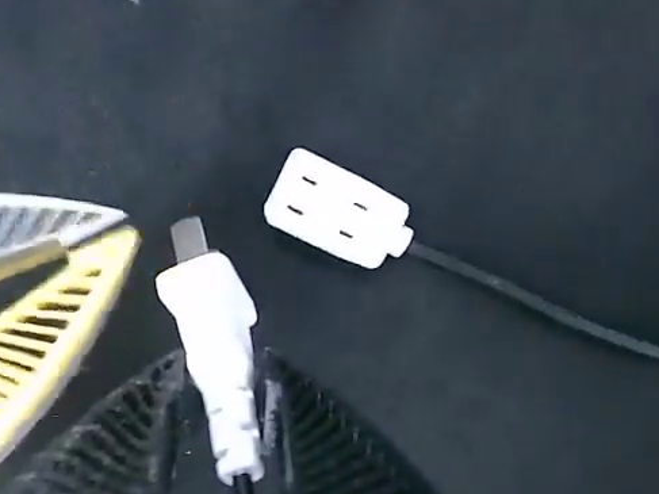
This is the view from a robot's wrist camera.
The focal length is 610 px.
Camera distance of the white plug at (324,205)? No need to be exact.
Answer: 22 cm.
The white plug at (324,205) — how long is it? No need to be exact.
Answer: 5 cm.
Is the white plug at (324,205) small enough across to fit a 7 cm opening?
Answer: Yes.
